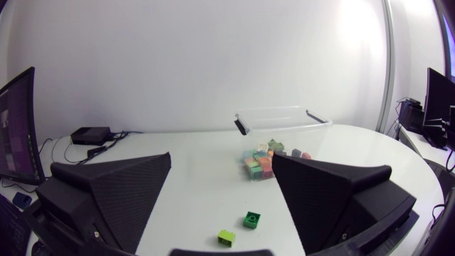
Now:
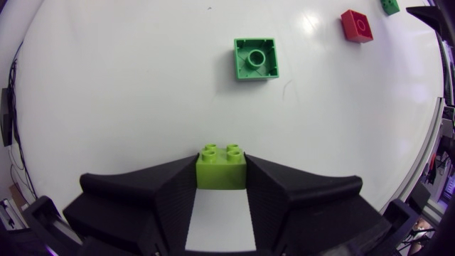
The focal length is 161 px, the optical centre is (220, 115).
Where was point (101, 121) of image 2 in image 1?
hidden
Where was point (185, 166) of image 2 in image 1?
on the gripper
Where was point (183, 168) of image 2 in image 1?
on the gripper
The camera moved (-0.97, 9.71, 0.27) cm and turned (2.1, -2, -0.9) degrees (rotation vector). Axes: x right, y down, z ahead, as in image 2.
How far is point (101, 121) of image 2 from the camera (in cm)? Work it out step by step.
Same point in image 1: hidden, so can't triangulate
Estimated depth ≈ 15.6 cm
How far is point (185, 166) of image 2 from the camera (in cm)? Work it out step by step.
Same point in image 1: it moves with the camera, so can't triangulate
Estimated depth ≈ 7.4 cm
